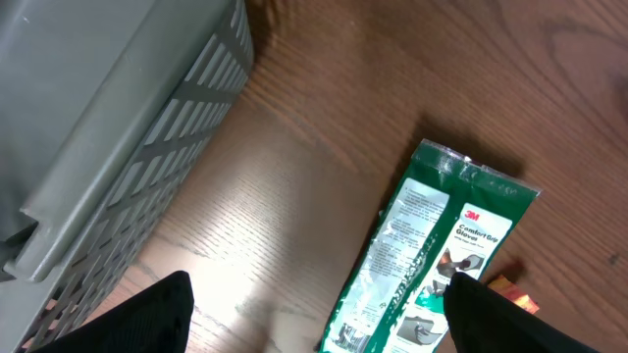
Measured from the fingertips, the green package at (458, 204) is 0.290m away.
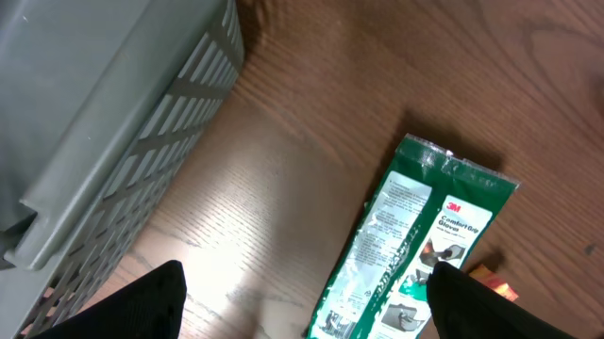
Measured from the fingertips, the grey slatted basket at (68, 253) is 0.145m away.
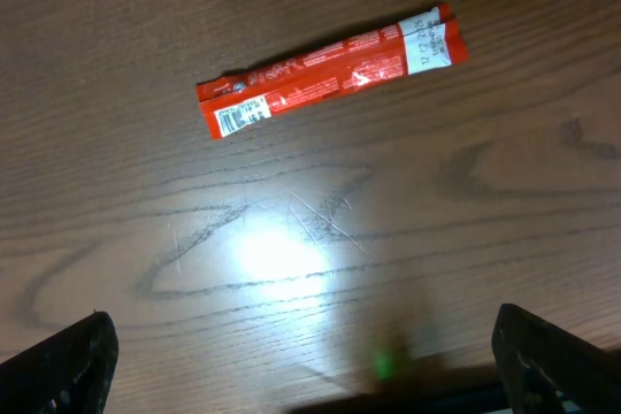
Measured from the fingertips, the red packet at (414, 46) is 0.183m away.
